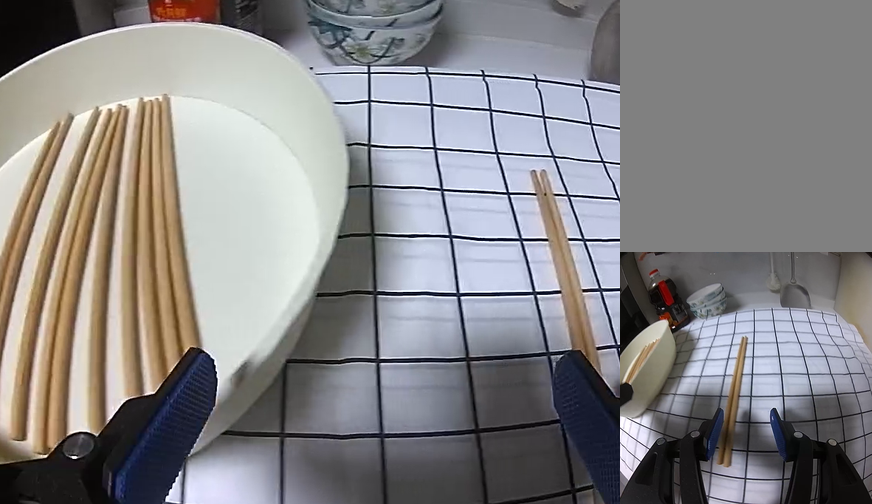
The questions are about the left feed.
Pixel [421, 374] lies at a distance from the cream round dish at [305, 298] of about 9.6 cm.
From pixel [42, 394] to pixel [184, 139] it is 17.9 cm.
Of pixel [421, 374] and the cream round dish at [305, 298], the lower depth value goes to the cream round dish at [305, 298].
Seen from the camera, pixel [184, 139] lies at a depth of 28.4 cm.
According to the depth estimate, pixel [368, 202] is 27.9 cm from the camera.
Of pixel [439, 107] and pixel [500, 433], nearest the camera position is pixel [500, 433].
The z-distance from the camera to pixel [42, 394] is 18.7 cm.
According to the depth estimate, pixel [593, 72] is 34.6 cm from the camera.
